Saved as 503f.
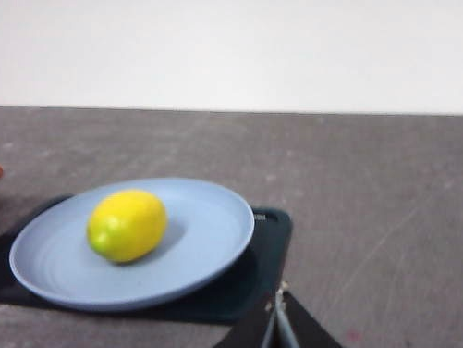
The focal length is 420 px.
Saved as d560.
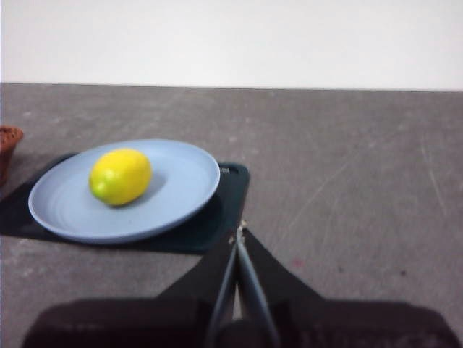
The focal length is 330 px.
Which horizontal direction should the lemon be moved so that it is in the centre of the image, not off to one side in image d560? Right.
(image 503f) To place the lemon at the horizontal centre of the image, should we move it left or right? Right.
